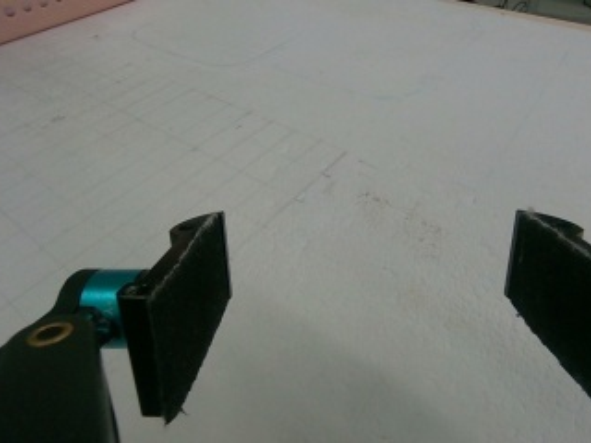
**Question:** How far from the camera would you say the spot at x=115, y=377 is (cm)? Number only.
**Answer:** 14.7

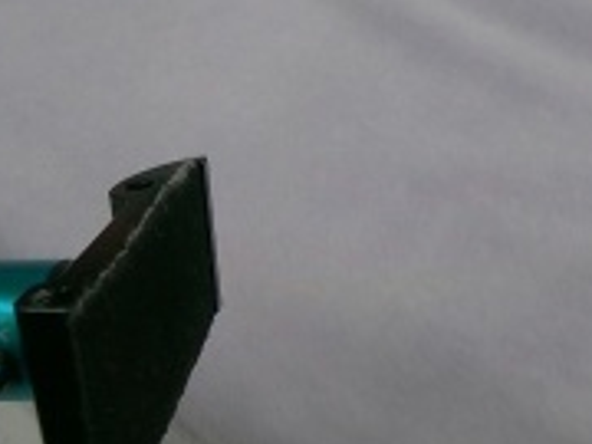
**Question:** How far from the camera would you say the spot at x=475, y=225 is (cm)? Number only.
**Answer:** 18.1

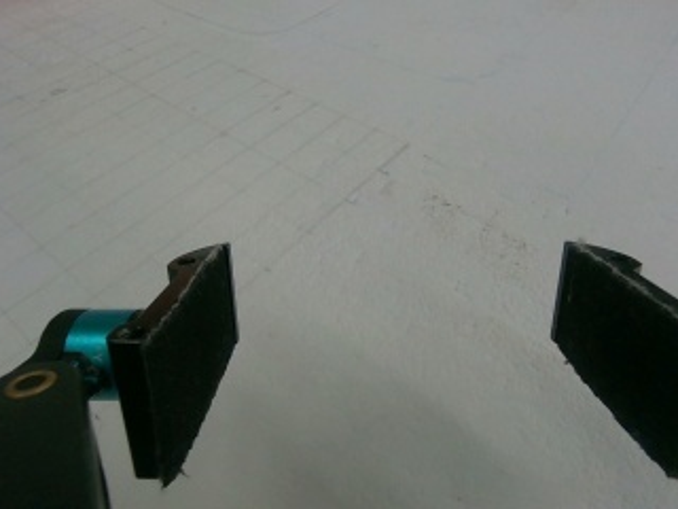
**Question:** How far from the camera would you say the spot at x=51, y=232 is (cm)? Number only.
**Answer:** 18.7

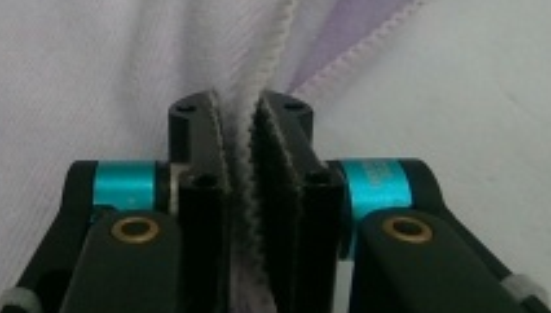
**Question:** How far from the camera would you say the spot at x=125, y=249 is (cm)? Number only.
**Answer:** 6.5

